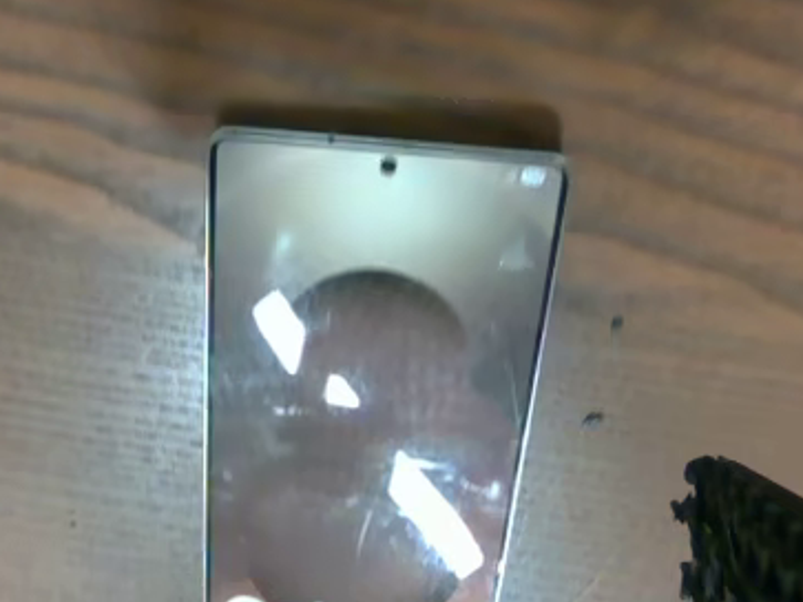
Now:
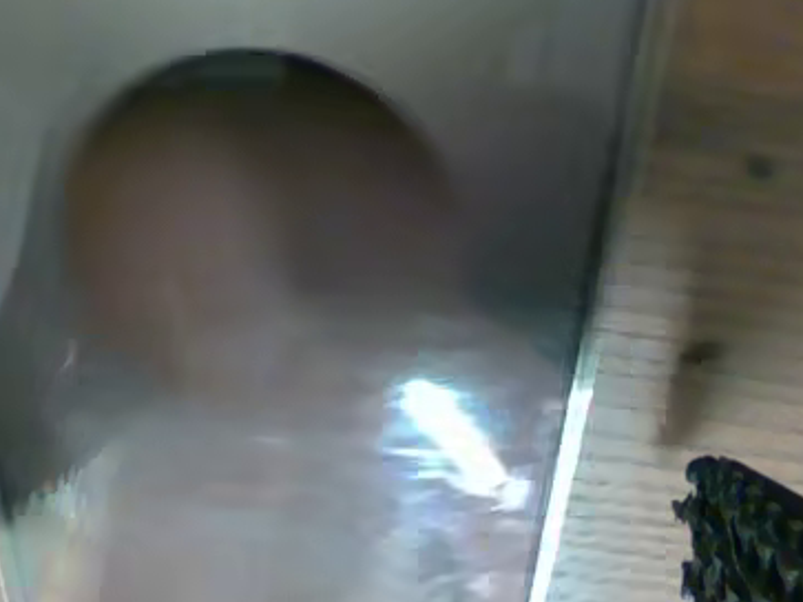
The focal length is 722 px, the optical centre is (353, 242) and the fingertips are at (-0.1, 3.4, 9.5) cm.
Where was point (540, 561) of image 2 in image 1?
[507, 533]
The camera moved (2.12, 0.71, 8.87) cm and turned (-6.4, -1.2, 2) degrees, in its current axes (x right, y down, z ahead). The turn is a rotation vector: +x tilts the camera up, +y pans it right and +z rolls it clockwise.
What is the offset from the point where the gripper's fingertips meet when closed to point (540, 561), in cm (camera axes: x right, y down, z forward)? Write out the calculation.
Match in image 1: (507, 533)
Lens distortion: small
Without the rotation = (507, 533) rotated by (6.4, 1.2, -2) degrees = (525, 439)
Shift in y = 439 - 561 = -122 px
Pixels from centre = 439 - 242 = 197 px
Depth = (focal length · move down - pixels from centre · move ahead) / shift = (722 · 0.71 - 197 · 8.87) / (-122) = (512.62 - 1747.39) / (-122) = -1234.77 / (-122) = 10.1 cm
Right of the camera = (x - centre x) · depth / focal length = (540 - 353) · 10.1 / 722 = 2.6 cm
Down from the camera = (y - centre y) · depth / focal length = (561 - 242) · 10.1 / 722 = 4.5 cm
From the fingertips = (right, down, depth) - fingertips = (2.6, 4.5, 10.1) - (-0.1, 3.4, 9.5) = (2.7, 1.1, 0.6) cm
Between the fingers? maybe
